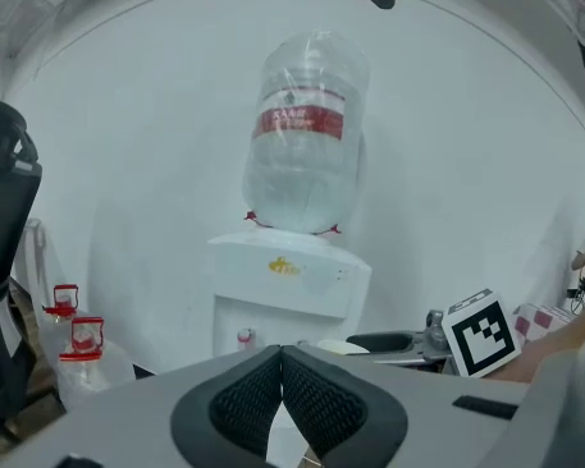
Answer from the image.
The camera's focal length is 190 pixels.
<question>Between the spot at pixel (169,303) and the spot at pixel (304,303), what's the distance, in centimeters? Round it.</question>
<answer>approx. 56 cm</answer>
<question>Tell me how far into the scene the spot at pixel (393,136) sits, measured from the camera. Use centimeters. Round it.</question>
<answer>approx. 56 cm</answer>
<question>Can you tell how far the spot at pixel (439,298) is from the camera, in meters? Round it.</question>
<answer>approx. 0.57 m</answer>
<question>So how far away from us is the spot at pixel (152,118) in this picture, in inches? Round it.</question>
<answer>approx. 22 in</answer>
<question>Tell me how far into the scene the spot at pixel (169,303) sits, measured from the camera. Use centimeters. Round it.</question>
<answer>approx. 59 cm</answer>
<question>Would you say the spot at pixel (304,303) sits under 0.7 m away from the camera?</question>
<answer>yes</answer>
